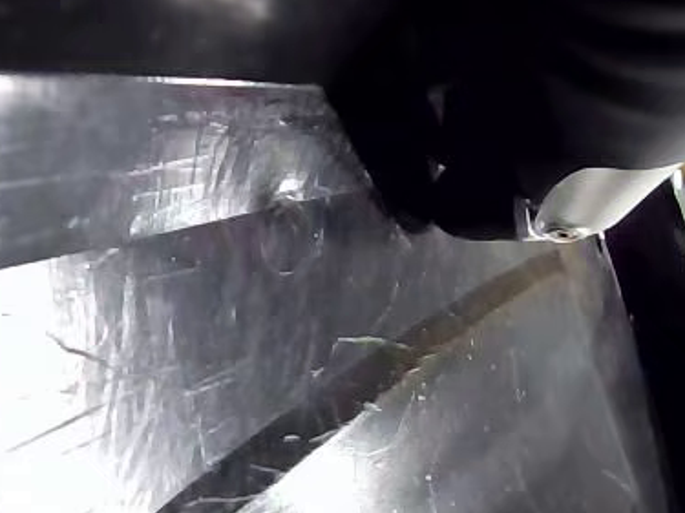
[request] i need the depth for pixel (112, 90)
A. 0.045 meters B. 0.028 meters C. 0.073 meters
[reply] C. 0.073 meters
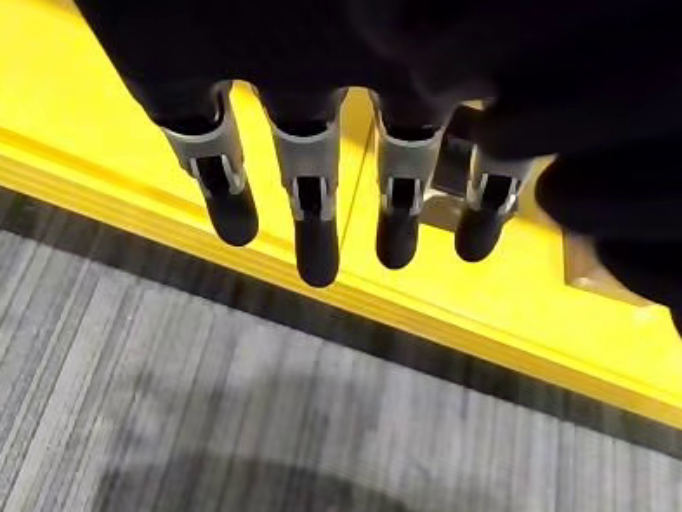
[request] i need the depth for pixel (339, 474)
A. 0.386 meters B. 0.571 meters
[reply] B. 0.571 meters
